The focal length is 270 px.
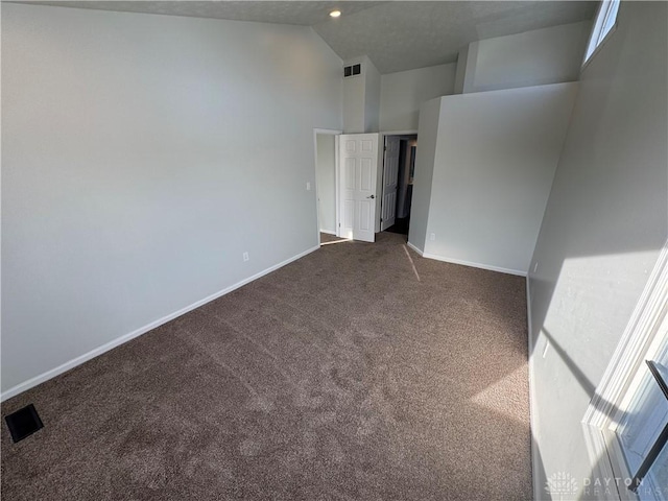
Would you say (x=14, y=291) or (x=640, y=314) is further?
(x=14, y=291)

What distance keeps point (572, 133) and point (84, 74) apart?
14.4ft

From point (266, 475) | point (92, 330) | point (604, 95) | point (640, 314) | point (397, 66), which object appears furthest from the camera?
point (397, 66)

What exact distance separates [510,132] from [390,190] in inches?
105

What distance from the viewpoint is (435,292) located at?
328cm

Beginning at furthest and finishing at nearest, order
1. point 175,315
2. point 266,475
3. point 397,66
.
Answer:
point 397,66
point 175,315
point 266,475

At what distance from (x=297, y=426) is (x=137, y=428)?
3.41ft

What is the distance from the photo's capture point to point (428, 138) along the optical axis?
13.2 ft

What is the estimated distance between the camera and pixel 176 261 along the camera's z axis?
9.14ft

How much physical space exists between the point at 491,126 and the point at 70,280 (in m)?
4.73

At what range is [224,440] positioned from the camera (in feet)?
5.35

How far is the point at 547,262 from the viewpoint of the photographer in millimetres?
2480

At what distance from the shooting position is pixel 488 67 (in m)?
3.79

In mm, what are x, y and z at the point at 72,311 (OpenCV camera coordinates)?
(-2129, 497, 2164)

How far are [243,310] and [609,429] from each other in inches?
112

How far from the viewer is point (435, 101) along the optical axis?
3768mm

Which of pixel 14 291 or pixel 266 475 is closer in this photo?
pixel 266 475

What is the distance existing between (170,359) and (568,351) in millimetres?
2830

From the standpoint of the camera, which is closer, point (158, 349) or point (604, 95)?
point (604, 95)

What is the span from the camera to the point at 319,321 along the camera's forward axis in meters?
2.77

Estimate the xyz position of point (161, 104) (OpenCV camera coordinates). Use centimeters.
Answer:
(-158, -133, 242)

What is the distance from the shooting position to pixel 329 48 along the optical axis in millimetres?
4305

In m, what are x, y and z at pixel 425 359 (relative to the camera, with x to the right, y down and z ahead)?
(0.77, 0.92, 2.23)
